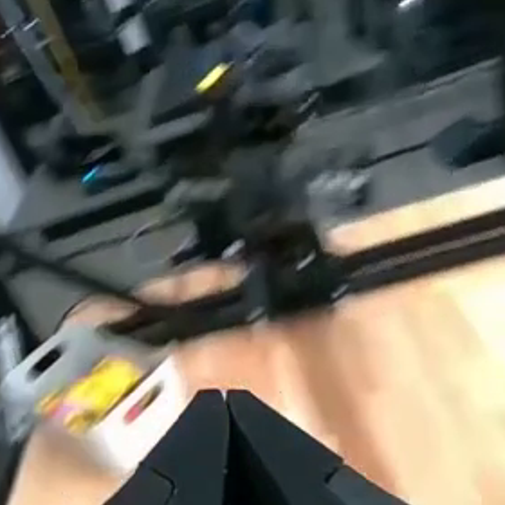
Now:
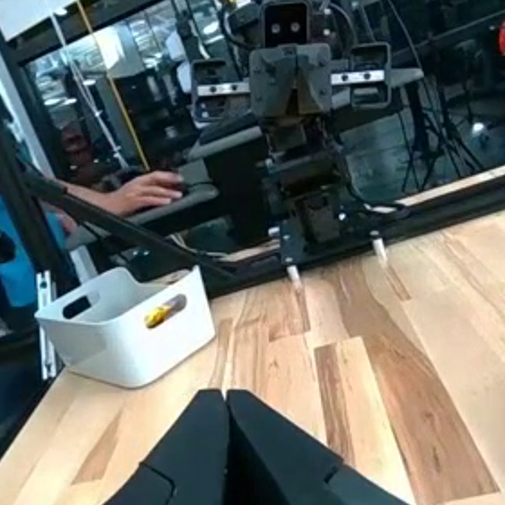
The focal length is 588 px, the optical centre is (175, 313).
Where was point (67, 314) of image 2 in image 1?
[36, 371]
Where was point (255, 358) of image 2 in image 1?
hidden
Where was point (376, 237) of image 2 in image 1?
[335, 296]
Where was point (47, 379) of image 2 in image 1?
[17, 438]
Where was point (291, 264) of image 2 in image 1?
[257, 319]
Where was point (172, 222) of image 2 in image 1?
[119, 209]
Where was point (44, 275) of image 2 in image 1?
[2, 324]
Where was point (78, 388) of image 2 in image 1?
[56, 463]
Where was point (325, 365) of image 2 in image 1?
hidden
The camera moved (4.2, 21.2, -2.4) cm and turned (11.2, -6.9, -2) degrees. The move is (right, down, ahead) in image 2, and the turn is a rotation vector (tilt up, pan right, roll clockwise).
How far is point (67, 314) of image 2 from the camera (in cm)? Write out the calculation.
Same point in image 1: (36, 371)
Lens distortion: small
Corrected for the turn = (36, 371) rotated by (-11.2, 6.9, 2) degrees = (101, 485)
Disparity in y = 485 - 314 = 171 px
Pixels from centre = 485 - 313 = 172 px
Depth = (focal length * move down - pixels from centre * move ahead) / disparity = (588 * 21.2 - 172 * (-2.4)) / 171 = (12465.6 - (-412.8)) / 171 = 12878.4 / 171 = 75.3 cm
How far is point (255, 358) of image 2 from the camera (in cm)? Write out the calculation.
Same point in image 1: hidden, so can't triangulate
Depth ≈ 57.1 cm
